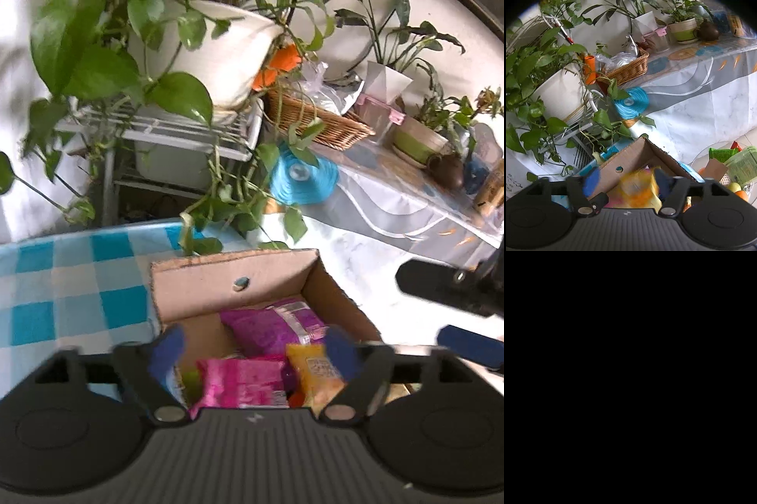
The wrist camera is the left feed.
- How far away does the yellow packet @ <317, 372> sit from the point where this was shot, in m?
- Close to 0.185 m.
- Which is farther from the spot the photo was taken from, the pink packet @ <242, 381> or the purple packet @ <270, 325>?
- The purple packet lies farther out.
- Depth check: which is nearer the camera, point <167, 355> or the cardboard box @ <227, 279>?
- Point <167, 355> is closer.
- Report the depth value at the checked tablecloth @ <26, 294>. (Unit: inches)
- Depth: 10.0 in.
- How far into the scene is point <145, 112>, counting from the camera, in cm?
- Close to 27.5 cm.
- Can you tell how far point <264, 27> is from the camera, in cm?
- About 25.0 cm.
